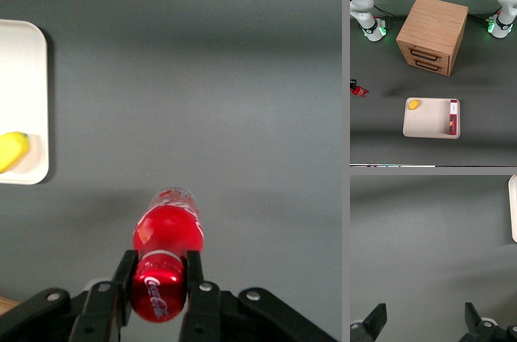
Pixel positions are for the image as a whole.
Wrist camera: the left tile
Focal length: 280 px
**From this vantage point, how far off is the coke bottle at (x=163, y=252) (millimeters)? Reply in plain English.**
About 136 millimeters.

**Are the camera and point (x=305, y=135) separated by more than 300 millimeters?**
Yes

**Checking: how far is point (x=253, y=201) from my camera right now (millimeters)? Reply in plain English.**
That's 504 millimeters.

